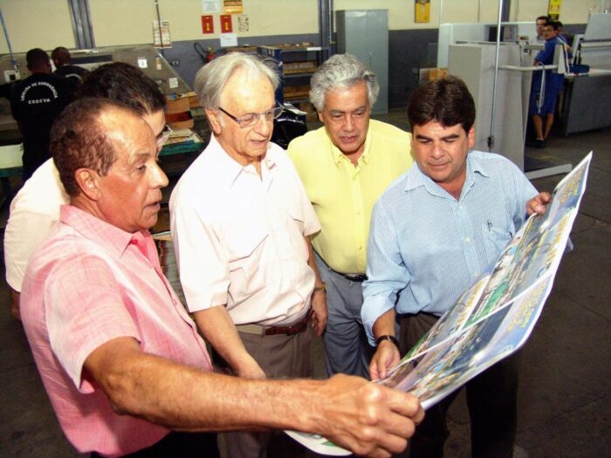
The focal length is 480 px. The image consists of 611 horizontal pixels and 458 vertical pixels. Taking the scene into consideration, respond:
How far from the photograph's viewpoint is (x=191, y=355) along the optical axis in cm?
115

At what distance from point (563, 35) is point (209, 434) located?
317 inches

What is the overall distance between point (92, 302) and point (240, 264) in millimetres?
689

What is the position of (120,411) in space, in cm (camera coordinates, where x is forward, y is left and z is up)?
(75, 29, -28)

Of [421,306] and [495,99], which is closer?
[421,306]

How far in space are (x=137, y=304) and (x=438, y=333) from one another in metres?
0.66

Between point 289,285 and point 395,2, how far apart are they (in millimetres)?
8652

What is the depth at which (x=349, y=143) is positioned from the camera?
187cm

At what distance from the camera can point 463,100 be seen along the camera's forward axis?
1466mm

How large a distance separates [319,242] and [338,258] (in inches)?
4.6

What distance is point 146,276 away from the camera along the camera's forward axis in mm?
1080

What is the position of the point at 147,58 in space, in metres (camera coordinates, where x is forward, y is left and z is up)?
(6.14, 2.01, 2.18)

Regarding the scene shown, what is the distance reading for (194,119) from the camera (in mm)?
5379

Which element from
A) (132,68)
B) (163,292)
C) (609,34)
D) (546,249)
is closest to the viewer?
(546,249)

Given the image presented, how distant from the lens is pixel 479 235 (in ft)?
4.96

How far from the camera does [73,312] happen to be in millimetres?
805

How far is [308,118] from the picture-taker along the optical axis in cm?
845

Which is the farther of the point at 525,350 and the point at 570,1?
the point at 570,1

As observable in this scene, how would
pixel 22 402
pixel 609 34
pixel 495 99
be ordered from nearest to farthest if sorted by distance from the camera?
pixel 22 402 < pixel 495 99 < pixel 609 34

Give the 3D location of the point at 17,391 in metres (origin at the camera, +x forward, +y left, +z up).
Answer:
(2.72, 1.62, -0.92)

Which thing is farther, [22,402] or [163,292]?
[22,402]

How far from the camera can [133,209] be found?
1060 millimetres

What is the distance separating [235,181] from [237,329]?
49 centimetres
